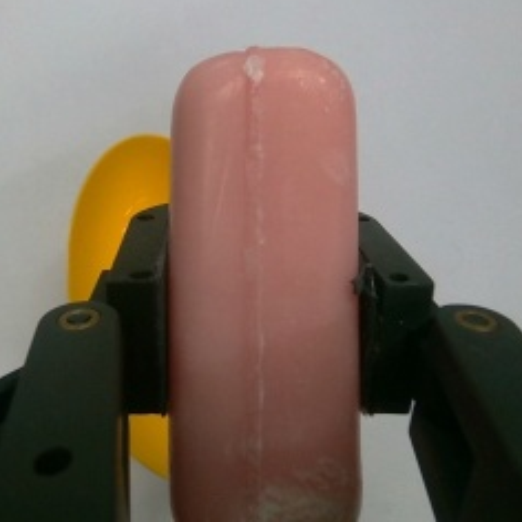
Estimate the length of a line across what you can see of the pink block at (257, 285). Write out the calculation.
True size ≈ 3.1 cm
Opposite edges: (168, 286), (350, 284)
Size in pixels = √((350 - 168)² + (286 - 284)²) = 182 px
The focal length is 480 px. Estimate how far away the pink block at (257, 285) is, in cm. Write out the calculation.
Depth = focal length · true size / size in pixels = 480 · 3.1 / 182 = 8.2 cm
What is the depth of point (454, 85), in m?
0.265
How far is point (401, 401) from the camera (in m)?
0.083
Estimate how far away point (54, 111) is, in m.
0.249
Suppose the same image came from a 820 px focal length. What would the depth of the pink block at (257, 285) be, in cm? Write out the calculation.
Depth = focal length · true size / size in pixels = 820 · 3.1 / 182 = 14.0 cm
